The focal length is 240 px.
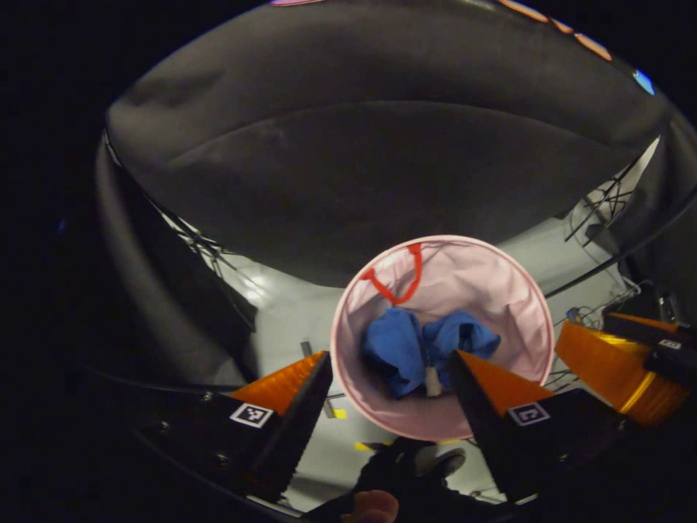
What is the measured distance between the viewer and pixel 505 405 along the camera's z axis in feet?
0.21

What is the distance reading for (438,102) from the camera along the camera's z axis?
0.855 ft

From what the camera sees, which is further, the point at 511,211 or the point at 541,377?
the point at 511,211

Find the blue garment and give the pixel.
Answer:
(431, 344)

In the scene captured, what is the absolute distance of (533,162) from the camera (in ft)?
1.10

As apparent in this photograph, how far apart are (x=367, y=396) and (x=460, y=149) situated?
1.640 feet

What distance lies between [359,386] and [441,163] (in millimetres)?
460

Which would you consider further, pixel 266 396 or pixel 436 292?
pixel 436 292

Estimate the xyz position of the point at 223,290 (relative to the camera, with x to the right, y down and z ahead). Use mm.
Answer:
(-410, 103, 673)

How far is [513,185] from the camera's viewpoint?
41.2cm

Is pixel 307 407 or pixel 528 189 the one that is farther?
pixel 528 189

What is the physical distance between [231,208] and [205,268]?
0.27 metres

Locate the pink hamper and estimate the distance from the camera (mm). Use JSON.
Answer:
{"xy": [532, 312], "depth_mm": 302}

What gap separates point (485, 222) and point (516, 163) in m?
0.25

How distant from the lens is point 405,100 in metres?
0.27

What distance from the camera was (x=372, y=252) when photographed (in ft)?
2.17

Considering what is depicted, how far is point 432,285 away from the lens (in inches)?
20.40

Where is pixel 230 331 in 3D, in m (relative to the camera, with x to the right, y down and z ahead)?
(-0.408, 0.258, 0.680)

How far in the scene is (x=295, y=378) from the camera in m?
0.11
